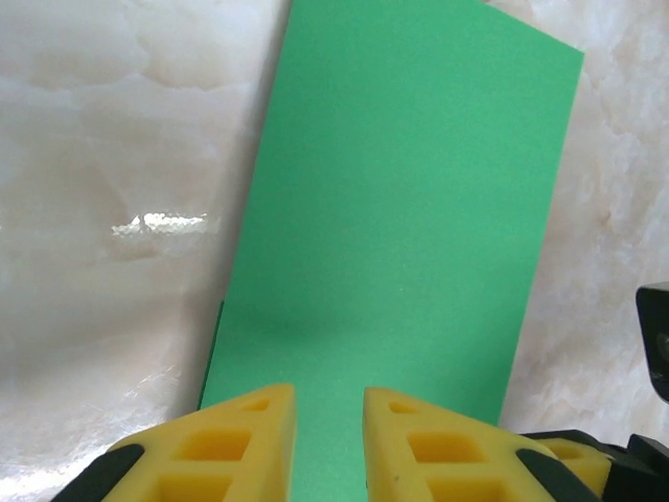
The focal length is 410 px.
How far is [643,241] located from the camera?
0.253m

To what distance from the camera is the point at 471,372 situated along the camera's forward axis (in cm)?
13.1

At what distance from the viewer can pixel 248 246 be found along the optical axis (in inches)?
4.05

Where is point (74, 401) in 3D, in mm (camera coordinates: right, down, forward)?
(-64, 37, 103)

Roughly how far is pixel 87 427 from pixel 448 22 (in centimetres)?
14.6

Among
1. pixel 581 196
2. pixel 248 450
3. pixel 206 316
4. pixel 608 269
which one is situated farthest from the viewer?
pixel 608 269

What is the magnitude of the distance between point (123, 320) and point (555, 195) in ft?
0.629

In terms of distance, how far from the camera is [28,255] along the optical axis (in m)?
0.093

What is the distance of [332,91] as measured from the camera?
0.106 meters

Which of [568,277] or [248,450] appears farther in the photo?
[568,277]

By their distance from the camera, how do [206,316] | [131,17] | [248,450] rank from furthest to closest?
1. [206,316]
2. [131,17]
3. [248,450]

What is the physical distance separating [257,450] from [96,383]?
6.4cm

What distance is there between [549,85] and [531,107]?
0.034 feet

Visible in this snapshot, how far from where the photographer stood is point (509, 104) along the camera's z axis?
12.5 cm

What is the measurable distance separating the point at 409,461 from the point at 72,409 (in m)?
0.088

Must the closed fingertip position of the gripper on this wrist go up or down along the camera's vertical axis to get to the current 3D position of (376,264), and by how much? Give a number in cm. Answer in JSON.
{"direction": "up", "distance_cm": 3.2}

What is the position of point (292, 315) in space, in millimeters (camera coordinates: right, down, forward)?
(-9, 16, 107)

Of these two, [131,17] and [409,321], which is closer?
[131,17]

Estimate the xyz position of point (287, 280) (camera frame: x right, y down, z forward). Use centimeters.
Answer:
(-1.0, 0.7, 10.6)

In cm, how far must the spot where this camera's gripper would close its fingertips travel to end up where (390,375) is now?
3.0

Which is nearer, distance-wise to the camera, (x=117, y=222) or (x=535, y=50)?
(x=117, y=222)

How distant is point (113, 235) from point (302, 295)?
0.049 metres

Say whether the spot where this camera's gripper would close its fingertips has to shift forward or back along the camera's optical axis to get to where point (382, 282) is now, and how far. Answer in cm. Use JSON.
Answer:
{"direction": "forward", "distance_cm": 2.2}

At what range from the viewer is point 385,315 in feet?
0.382

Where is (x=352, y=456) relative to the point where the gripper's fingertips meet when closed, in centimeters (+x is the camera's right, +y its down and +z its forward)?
(0.6, 2.3, 2.3)

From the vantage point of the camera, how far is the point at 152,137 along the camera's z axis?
0.337ft

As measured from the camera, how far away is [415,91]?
0.113 metres
